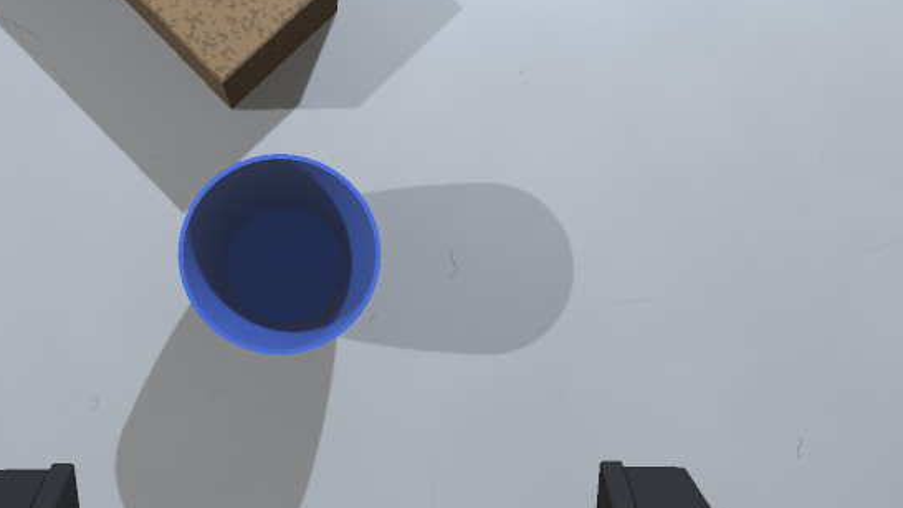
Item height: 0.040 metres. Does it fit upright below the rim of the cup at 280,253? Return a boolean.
True

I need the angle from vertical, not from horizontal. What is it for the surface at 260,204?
13°

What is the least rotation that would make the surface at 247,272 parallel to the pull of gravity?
90°

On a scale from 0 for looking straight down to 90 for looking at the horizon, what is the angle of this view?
8°

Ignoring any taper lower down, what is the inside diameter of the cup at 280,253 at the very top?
0.053 metres

